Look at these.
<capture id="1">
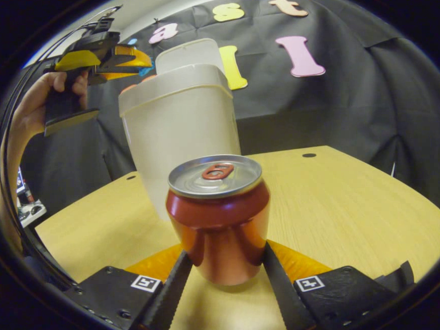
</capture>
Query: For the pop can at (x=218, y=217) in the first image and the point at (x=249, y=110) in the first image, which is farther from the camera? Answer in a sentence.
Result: Of the pop can at (x=218, y=217) in the first image and the point at (x=249, y=110) in the first image, the more distant from the viewpoint is the point at (x=249, y=110) in the first image.
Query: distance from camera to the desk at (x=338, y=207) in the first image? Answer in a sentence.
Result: The camera is separated from the desk at (x=338, y=207) in the first image by 8.1 inches.
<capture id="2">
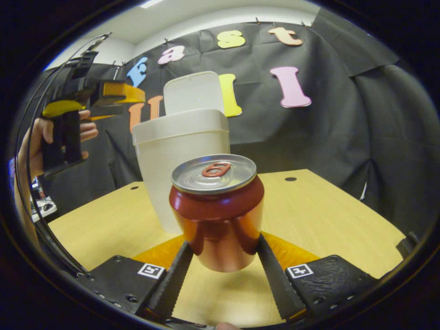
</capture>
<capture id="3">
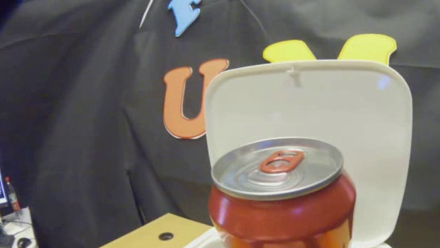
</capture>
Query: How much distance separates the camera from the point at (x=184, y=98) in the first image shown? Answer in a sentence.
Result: Relative to the camera, the point at (x=184, y=98) in the first image shown sits at a depth of 8.5 inches.
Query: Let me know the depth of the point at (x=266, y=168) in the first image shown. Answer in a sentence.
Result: From where the picture was taken, the point at (x=266, y=168) in the first image shown is about 19.4 inches away.
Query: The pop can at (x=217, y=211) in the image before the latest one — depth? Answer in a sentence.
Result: From the lens, the pop can at (x=217, y=211) in the image before the latest one is about 3.0 inches away.
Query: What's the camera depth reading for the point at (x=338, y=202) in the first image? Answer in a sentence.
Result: Looking through the camera, the point at (x=338, y=202) in the first image is about 8.6 inches away.
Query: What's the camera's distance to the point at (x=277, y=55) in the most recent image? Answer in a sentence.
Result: The point at (x=277, y=55) in the most recent image lies at roughly 22.8 inches from the camera.
